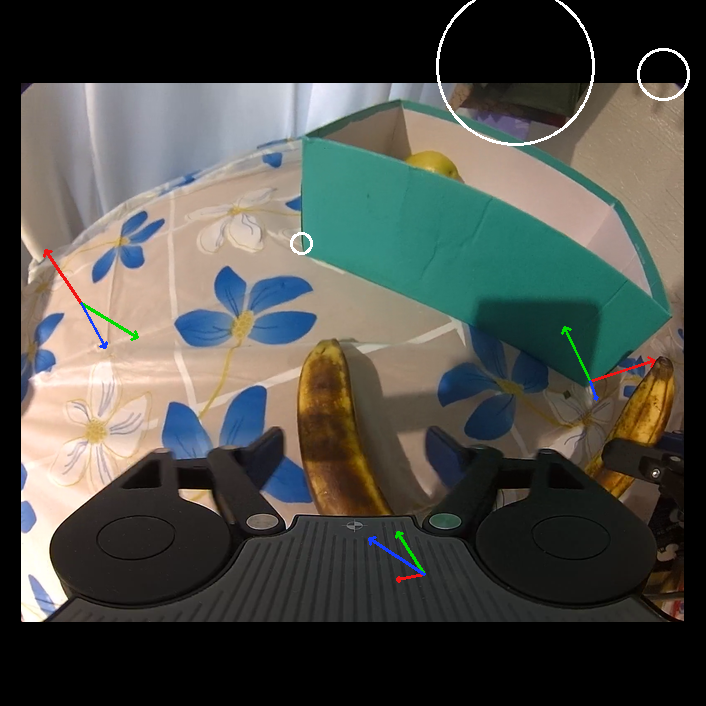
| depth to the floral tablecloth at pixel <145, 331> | 21.0 centimetres. |
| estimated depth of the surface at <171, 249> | 25.7 centimetres. |
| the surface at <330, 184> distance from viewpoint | 19.1 centimetres. |
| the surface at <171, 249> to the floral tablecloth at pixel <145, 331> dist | 9.9 centimetres. |
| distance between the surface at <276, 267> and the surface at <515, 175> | 29.5 centimetres. |
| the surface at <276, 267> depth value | 25.0 centimetres. |
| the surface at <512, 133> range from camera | 34.8 centimetres. |
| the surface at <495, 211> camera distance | 15.4 centimetres. |
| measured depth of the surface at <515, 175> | 28.6 centimetres. |
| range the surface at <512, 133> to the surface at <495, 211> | 37.3 centimetres. |
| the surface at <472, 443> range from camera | 19.2 centimetres. |
